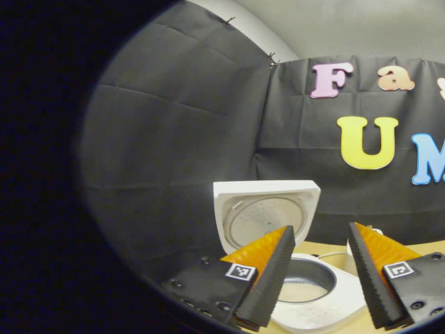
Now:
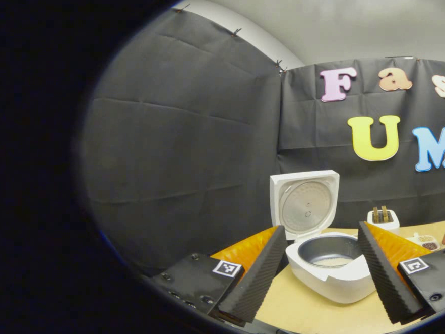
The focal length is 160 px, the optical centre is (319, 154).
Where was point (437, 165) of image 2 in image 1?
[436, 179]
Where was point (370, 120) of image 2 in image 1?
[364, 121]
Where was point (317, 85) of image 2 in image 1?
[308, 79]
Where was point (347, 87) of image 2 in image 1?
[341, 83]
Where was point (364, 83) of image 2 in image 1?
[361, 80]
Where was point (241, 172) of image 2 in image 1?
[209, 170]
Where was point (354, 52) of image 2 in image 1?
[354, 49]
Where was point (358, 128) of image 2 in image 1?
[349, 130]
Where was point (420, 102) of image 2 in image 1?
[422, 105]
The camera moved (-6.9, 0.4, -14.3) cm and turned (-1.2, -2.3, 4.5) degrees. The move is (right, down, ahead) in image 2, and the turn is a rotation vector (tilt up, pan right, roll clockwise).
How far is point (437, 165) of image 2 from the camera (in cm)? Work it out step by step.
Match in image 1: (436, 179)
Lens distortion: too large to triangulate
Depth by eye ≈ 82.8 cm
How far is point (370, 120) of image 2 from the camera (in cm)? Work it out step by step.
Match in image 1: (364, 121)
Lens distortion: too large to triangulate
Depth by eye ≈ 99.4 cm
